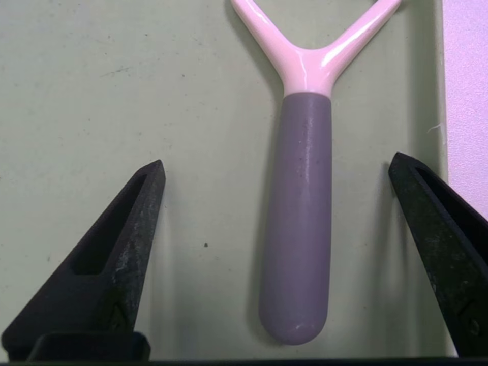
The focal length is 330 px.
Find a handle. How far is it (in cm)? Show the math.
Position in the image: (299, 224)
Edges: (290, 344), (307, 92)
Size in the image = √((307 − 290)² + (344 − 92)²) = 253 px
Physical size ≈ 8.2 cm
Distance = focal length × physical size ÷ size in the image = 330 × 8.2 ÷ 253 = 10.7 cm
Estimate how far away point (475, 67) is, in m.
0.134
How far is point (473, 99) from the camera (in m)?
0.134
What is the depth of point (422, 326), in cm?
11.9
